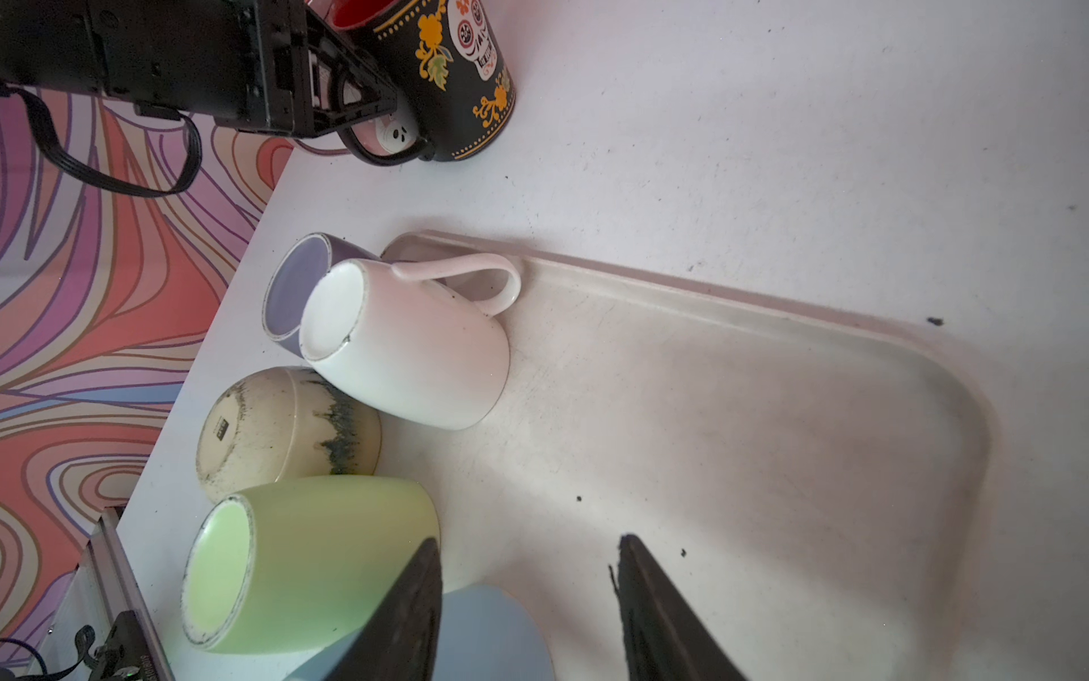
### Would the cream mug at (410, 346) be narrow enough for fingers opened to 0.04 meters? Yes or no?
no

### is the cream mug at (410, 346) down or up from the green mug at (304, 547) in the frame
up

